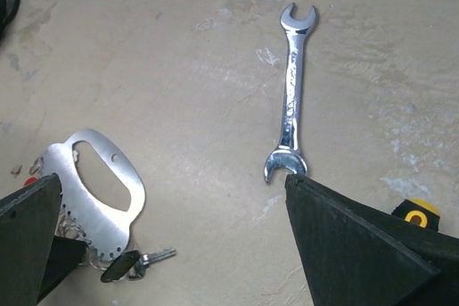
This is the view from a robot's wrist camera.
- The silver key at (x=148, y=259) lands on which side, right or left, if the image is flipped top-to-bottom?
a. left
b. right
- a.
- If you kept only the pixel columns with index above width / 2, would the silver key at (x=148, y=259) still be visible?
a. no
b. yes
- a.
